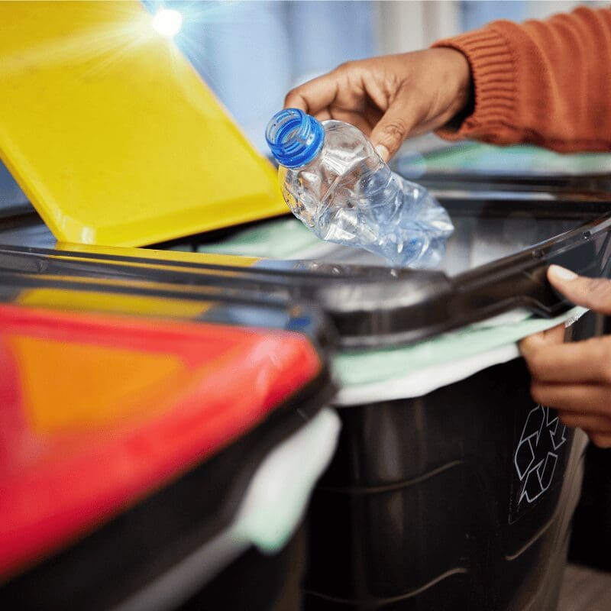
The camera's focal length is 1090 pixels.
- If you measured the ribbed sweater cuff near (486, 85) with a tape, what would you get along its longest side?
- 0.103 metres
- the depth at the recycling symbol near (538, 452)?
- 0.764 metres
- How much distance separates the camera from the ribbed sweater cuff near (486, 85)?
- 0.998 metres
